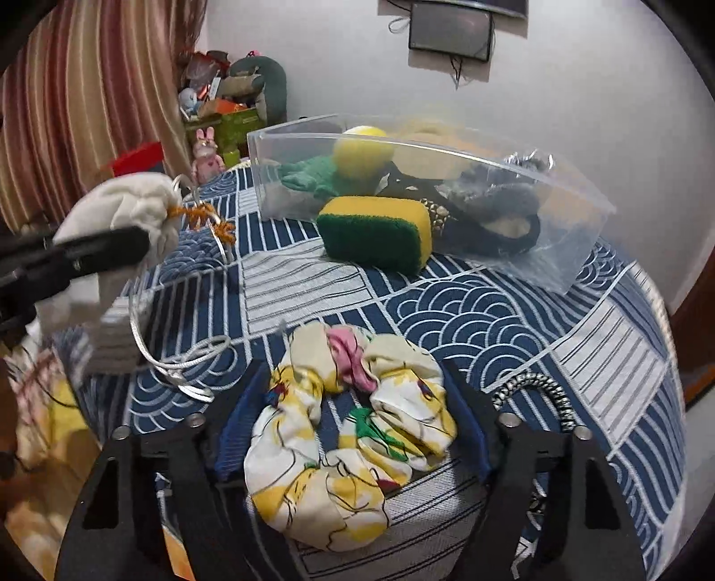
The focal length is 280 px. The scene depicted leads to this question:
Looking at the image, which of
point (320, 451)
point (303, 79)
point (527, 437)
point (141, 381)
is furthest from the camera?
point (303, 79)

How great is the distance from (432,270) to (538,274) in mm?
74

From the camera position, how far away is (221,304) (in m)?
0.152

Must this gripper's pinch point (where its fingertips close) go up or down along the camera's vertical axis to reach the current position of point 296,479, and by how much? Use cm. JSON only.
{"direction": "down", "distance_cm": 1.8}

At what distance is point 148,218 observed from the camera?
0.100 meters

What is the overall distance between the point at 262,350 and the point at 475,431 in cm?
10.0

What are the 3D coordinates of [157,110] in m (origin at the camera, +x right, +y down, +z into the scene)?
(-1.140, -1.106, 1.049)

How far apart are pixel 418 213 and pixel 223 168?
1020mm

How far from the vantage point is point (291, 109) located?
142.9 cm

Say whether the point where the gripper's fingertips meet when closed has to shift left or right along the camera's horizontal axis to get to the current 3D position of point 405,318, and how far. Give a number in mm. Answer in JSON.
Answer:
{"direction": "right", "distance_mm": 28}

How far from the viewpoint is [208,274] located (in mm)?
175

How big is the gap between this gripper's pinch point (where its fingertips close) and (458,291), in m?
0.076

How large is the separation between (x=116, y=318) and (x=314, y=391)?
6.29 inches

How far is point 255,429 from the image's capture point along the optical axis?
8.3 centimetres

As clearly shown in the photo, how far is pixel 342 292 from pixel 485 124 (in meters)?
1.445

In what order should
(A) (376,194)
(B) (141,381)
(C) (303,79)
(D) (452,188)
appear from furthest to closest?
1. (C) (303,79)
2. (A) (376,194)
3. (D) (452,188)
4. (B) (141,381)

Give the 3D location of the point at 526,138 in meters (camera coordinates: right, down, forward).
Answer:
(0.898, -0.800, 1.015)

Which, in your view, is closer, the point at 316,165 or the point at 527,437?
the point at 527,437

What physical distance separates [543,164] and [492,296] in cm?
10.2

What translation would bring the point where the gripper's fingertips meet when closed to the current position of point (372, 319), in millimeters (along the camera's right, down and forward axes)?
(11, -25, 10)

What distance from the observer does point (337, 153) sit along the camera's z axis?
15.8 centimetres

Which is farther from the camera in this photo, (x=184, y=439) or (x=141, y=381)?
(x=141, y=381)

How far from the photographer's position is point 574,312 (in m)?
0.133

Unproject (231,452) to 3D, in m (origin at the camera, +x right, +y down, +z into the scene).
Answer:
(-0.035, 0.046, 0.066)

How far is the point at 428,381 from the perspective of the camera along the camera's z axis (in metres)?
0.095

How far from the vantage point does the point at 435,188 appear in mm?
148
